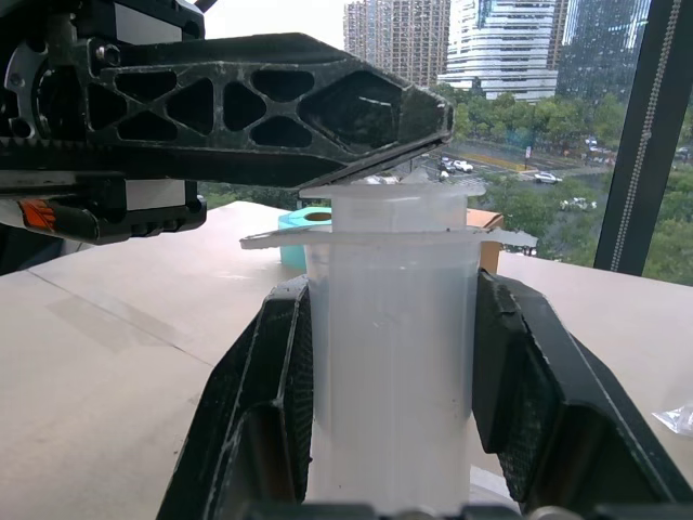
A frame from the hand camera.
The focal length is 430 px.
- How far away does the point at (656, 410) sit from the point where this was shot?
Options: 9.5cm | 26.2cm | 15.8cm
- 26.2cm
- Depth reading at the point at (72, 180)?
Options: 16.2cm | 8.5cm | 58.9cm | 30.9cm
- 8.5cm
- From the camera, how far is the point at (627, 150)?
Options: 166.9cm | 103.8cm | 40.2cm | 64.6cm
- 64.6cm
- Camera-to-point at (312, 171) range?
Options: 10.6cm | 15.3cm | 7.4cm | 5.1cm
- 7.4cm
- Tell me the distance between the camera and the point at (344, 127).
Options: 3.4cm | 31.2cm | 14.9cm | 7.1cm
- 7.1cm
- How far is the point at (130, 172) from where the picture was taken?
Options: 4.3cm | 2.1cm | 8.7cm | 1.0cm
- 8.7cm
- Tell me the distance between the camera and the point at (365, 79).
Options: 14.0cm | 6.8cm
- 6.8cm
